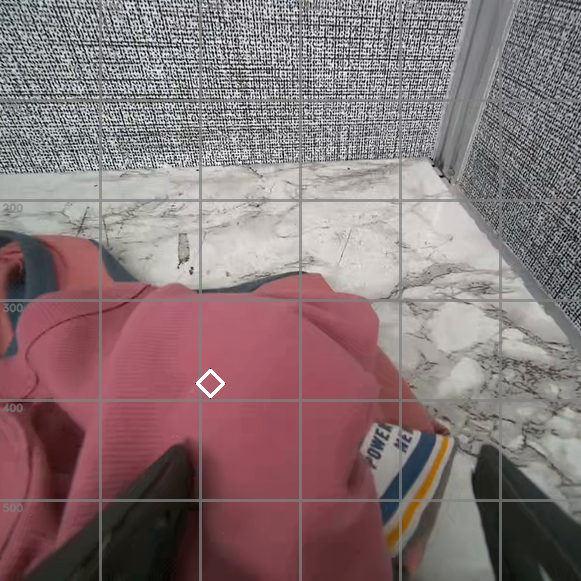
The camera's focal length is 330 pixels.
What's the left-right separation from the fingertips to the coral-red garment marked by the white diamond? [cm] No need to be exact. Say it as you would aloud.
left four centimetres
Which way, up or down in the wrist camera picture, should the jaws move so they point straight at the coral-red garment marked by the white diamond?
up
